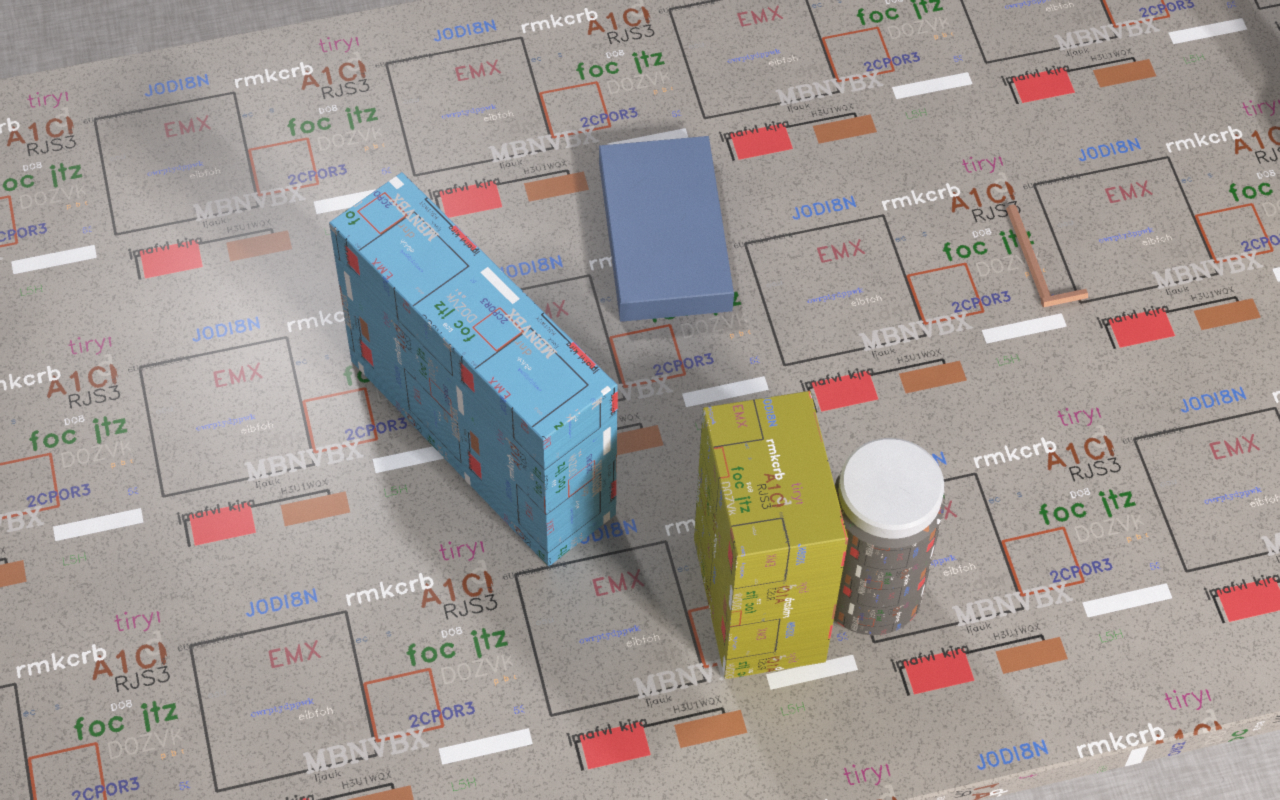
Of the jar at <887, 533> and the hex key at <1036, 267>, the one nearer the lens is the jar.
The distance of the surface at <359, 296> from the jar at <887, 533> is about 0.36 meters.
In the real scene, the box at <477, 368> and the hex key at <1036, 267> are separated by 0.43 meters, point to point.
